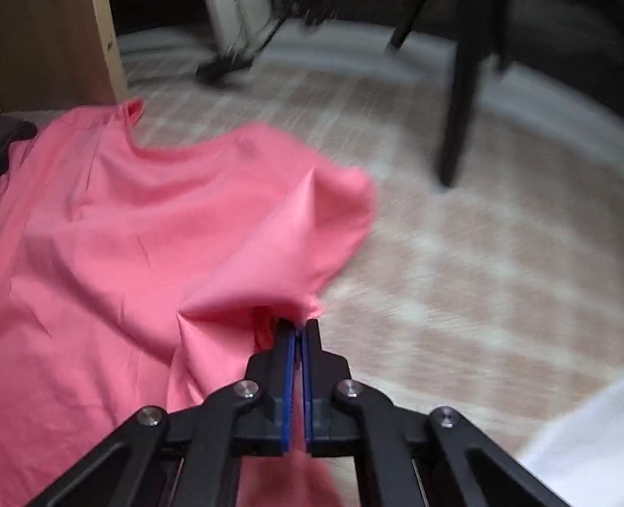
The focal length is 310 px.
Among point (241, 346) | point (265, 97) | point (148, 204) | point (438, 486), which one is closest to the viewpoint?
point (438, 486)

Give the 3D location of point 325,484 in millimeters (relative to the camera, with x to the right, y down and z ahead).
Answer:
(7, 103, 112)

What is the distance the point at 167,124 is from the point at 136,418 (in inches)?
10.20

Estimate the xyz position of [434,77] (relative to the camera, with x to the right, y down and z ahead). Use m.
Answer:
(0.121, -0.169, 0.254)

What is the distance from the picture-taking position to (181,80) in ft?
0.94

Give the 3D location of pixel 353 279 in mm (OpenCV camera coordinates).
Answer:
(22, 13, 164)

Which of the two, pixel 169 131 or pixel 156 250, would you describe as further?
pixel 169 131

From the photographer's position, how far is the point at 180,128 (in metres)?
0.24

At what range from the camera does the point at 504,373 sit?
0.429 ft

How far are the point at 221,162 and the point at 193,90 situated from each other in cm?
14.6

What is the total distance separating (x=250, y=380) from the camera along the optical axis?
0.08m

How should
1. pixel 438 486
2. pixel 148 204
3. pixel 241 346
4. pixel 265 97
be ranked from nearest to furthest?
pixel 438 486 → pixel 241 346 → pixel 148 204 → pixel 265 97

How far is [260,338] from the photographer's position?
0.13 m

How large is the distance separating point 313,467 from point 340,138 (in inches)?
8.07

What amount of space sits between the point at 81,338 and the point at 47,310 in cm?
3.9

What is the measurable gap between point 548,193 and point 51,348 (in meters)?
0.35

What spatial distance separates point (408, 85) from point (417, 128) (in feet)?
0.22

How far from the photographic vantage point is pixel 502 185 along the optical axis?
0.19 meters

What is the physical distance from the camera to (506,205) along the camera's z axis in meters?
0.18

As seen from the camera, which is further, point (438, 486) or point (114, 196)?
point (114, 196)

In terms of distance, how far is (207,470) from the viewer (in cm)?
4.9

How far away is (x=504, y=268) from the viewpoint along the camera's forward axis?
15.9 centimetres

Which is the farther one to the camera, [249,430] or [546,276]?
[546,276]
